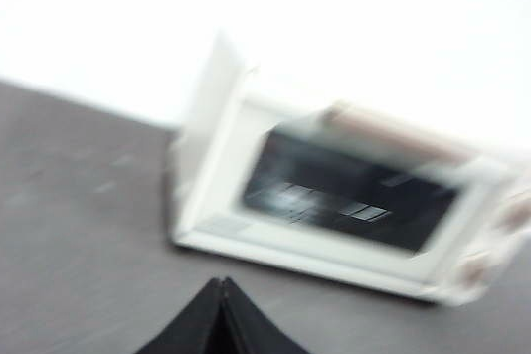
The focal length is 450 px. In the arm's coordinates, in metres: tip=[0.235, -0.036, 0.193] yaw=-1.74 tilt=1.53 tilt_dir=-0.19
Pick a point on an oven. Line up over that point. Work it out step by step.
Oven: at (342, 196)
Going straight down, the gripper lands: below the picture
Error right in the picture ≈ 0.144 m
Error up in the picture ≈ 0.303 m
Picture right, in the arm's axes = (cos(yaw), sin(yaw)) = (cos(-1.74), sin(-1.74)) = (-0.168, -0.986)
Picture up, in the arm's axes = (-sin(yaw), cos(yaw)) = (0.986, -0.168)
Move = error right · picture right + error up · picture up = 0.144 · (-0.168, -0.986) + 0.303 · (0.986, -0.168) = (0.275, -0.193) m
Goal = tip + move = (0.235, -0.036) + (0.275, -0.193) = (0.510, -0.229) m
Length of the move = √(0.275² + (-0.193)²) = 0.336 m
Lined up before the move (within 0.02 m)? 0.336 ≥ 0.02, so no
